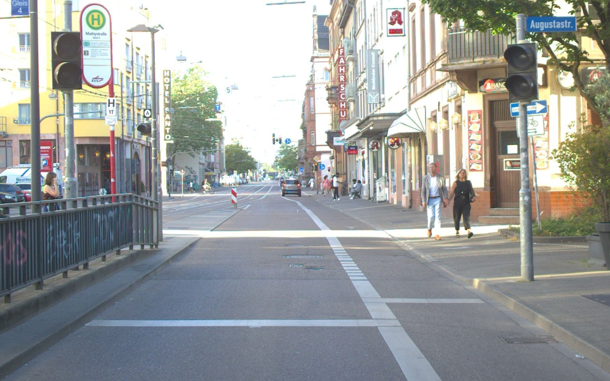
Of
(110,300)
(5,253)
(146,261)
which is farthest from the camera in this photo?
(146,261)

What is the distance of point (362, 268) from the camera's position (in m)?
18.9

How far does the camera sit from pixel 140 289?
15239mm

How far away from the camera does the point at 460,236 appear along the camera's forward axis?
2688 cm

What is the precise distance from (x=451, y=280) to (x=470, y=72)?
15.3 metres

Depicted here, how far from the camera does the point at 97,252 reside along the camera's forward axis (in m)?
15.8

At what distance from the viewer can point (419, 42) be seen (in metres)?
46.2

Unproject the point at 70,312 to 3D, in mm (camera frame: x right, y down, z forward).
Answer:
(-2380, 1233, 12017)

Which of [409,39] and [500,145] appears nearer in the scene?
[500,145]

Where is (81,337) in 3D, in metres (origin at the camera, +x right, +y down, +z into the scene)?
(-2.07, 1.35, 10.92)

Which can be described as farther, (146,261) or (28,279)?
(146,261)

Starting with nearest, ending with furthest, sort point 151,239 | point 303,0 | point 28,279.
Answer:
point 28,279, point 151,239, point 303,0

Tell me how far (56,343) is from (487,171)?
23.0m

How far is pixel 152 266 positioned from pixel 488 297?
19.4ft

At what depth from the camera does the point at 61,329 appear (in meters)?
10.8

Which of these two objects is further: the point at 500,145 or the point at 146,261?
the point at 500,145

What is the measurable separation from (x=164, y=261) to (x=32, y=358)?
9.59 m

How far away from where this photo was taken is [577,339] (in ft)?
34.8

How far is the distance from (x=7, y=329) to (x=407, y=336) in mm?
3626

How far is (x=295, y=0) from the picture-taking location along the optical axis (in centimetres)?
4783

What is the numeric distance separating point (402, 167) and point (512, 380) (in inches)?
1857

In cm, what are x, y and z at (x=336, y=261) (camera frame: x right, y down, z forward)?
(56, 122, 2059)

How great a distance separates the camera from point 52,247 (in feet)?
42.8
